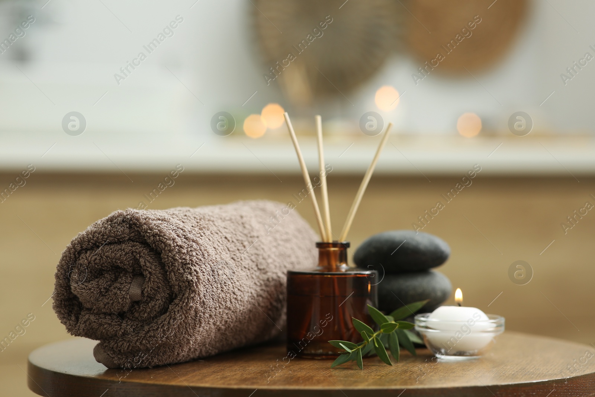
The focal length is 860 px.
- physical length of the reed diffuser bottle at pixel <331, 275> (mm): 204
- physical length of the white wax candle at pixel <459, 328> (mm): 56
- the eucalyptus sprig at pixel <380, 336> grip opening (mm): 53
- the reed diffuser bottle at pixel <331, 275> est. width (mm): 74
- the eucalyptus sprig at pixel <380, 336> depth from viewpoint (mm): 753
